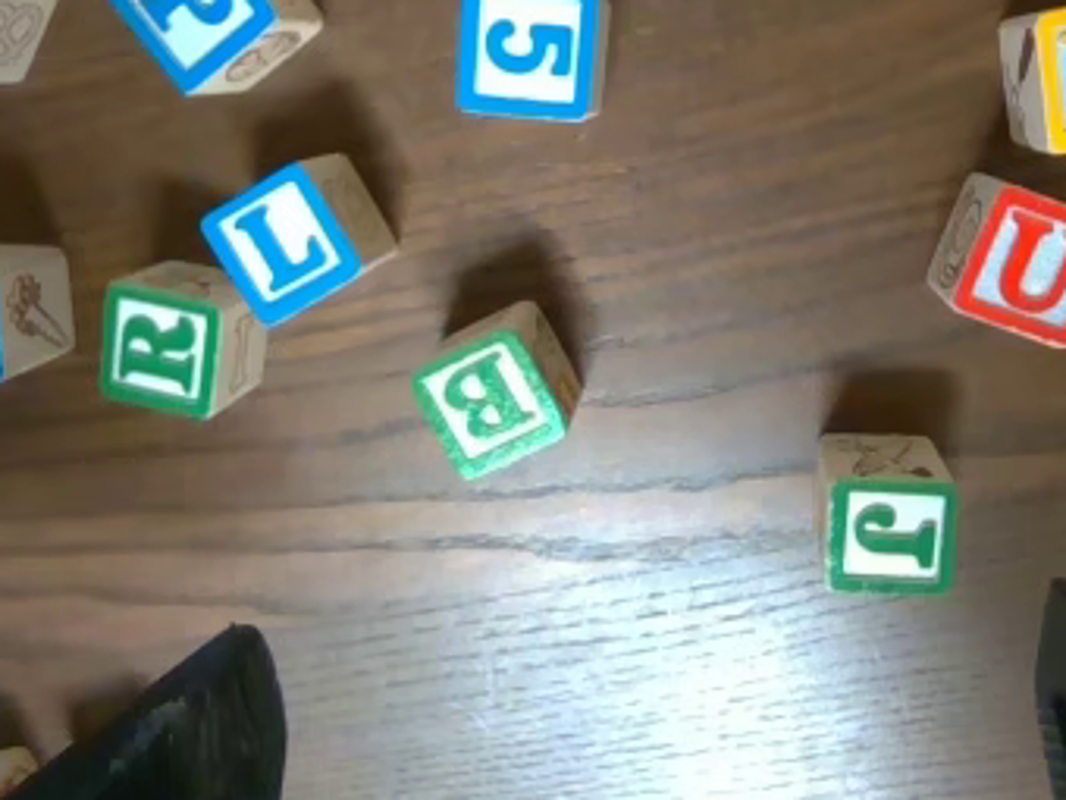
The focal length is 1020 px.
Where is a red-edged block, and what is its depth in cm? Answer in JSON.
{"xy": [1029, 252], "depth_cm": 22.6}
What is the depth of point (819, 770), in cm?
29.6
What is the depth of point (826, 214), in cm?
25.9
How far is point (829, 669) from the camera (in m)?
0.288
